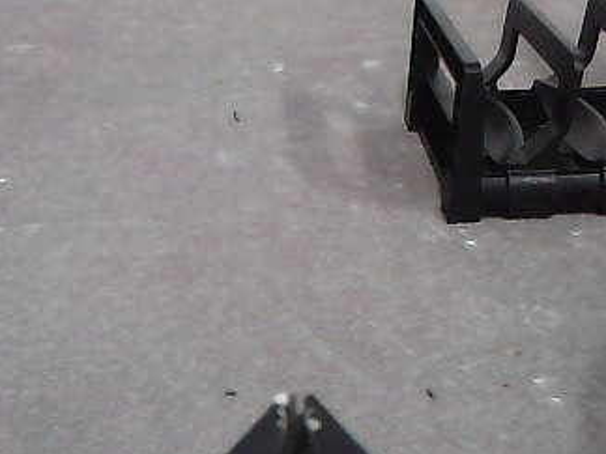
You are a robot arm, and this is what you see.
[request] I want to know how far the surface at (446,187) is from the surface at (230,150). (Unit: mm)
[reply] 129 millimetres
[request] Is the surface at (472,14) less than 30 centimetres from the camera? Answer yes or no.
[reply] no
